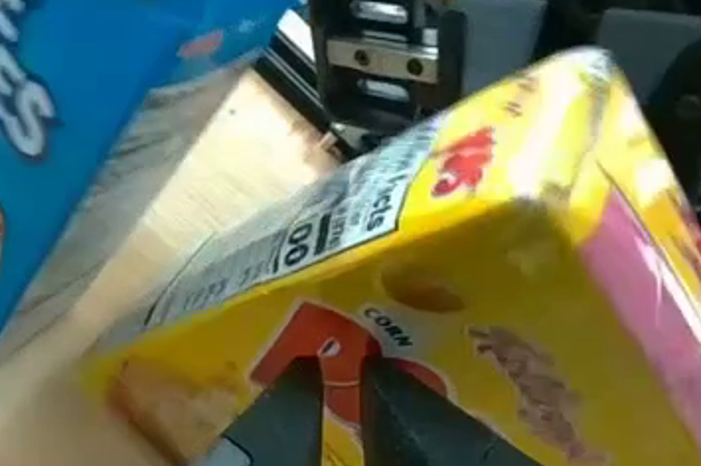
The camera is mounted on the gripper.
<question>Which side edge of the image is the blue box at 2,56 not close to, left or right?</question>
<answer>Right.</answer>
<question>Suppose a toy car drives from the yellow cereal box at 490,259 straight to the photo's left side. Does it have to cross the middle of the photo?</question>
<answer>Yes.</answer>
